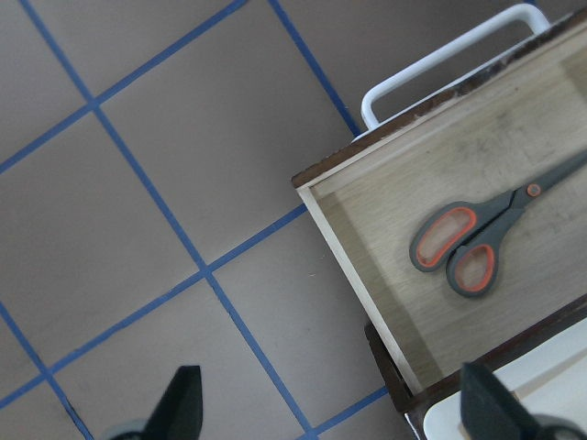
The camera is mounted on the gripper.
Query: Please give the horizontal and the vertical move that line up the jaws with the scissors.
Result: Right 13.9 cm / up 2.2 cm.
Query: What's the remaining forward stroke to the scissors?
Result: Approximately 22.6 cm.
